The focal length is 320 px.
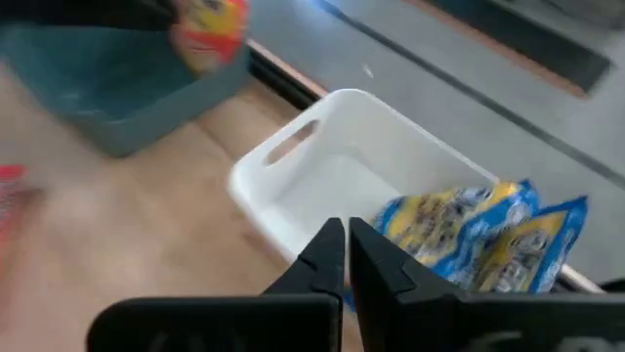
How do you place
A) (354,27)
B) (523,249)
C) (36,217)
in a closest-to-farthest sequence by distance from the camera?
(523,249), (36,217), (354,27)

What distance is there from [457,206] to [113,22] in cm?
23.2

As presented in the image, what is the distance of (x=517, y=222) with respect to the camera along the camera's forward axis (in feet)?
0.592

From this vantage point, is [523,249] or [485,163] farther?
[485,163]

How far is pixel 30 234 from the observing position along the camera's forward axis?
0.869 feet

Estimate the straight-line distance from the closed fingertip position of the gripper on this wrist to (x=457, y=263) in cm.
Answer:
9.8

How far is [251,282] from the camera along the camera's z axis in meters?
0.256

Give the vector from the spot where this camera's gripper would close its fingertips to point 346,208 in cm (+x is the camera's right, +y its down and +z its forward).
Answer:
(1.5, 1.2, 18.5)

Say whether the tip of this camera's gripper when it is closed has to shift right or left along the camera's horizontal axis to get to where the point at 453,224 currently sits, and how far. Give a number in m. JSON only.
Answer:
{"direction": "right", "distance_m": 0.069}

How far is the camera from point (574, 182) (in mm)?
1389

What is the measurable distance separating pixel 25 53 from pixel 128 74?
0.091 meters

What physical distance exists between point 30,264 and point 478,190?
341 millimetres

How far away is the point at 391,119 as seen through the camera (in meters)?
0.261

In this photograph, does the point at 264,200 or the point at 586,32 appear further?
the point at 586,32

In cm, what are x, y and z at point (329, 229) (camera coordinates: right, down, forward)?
(0.3, 1.6, 9.3)

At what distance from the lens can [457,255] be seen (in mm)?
176

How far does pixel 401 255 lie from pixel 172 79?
373 mm

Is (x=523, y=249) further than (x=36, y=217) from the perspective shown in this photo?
No

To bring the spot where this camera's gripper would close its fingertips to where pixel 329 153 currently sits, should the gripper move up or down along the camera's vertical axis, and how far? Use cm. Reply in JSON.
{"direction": "up", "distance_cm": 4.1}

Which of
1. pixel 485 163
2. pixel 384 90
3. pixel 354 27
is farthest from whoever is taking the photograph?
pixel 354 27

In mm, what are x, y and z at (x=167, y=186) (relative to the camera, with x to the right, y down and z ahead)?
(-143, 10, 297)

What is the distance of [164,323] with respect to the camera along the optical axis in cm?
3.5

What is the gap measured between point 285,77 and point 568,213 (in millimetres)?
291

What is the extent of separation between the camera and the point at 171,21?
7.20 inches

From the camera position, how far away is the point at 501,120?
5.137 feet

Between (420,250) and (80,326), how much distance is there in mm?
249

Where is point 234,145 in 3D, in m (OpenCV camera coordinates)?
(-0.087, -0.032, 0.328)
